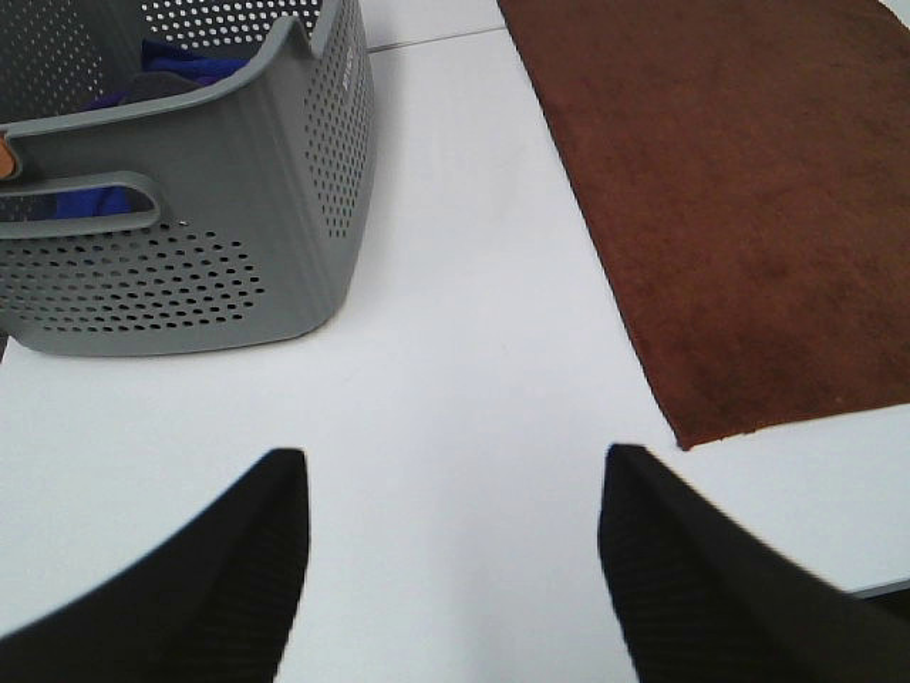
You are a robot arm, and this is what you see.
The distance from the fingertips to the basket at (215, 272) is 31.8cm.
